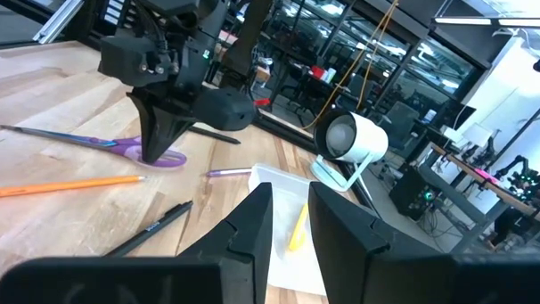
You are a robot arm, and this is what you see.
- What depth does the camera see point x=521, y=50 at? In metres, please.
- About 3.836 metres.
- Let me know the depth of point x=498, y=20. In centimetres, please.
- About 350.2 centimetres.
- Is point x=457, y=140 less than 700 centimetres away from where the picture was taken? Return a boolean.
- True
